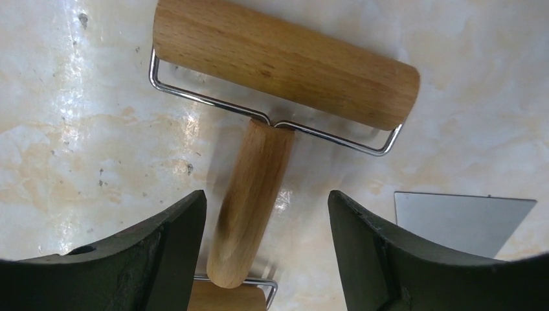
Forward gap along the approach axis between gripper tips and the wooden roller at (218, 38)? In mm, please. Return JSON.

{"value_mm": 20}

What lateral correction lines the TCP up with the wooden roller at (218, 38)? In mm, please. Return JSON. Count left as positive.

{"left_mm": 17}

